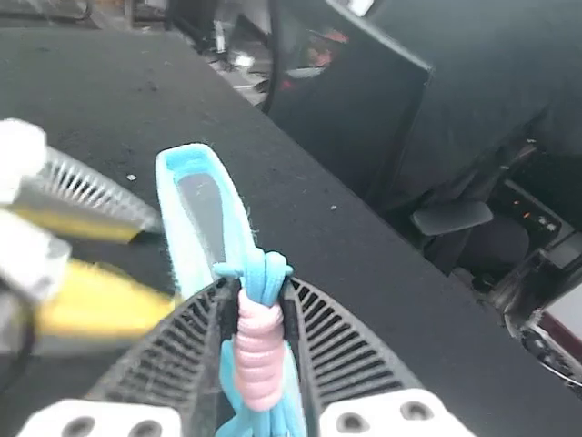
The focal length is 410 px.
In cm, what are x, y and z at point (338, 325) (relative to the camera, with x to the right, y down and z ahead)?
(1.3, 2.8, 10.3)

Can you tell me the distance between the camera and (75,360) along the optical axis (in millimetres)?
291

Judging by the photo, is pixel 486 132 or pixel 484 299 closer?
pixel 486 132

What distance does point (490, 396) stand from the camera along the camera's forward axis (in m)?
0.385

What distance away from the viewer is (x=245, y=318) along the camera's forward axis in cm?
12.3

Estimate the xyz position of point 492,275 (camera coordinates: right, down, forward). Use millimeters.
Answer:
(644, 195, 1292)

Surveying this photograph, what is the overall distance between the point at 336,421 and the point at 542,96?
2.313 feet

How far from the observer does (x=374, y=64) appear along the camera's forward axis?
61.1 centimetres

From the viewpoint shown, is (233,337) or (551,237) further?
(551,237)

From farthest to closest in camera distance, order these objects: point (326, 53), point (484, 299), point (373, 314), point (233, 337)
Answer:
point (484, 299) > point (326, 53) > point (373, 314) > point (233, 337)

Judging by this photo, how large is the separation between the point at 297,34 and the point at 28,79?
419mm

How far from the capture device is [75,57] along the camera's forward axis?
1.825 feet

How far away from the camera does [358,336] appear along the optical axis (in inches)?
3.85

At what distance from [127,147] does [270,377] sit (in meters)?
0.398

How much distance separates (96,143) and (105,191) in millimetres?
302

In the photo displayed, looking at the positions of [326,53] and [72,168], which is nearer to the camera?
[72,168]

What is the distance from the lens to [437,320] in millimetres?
431

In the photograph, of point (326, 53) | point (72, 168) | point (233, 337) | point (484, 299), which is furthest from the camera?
point (484, 299)

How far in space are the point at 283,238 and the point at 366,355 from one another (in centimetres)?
35.2

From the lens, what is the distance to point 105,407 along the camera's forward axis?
0.073 metres

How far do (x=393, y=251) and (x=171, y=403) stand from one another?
0.433m

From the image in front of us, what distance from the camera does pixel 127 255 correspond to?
1.191 ft

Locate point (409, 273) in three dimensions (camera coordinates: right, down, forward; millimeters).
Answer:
(140, 69, 468)
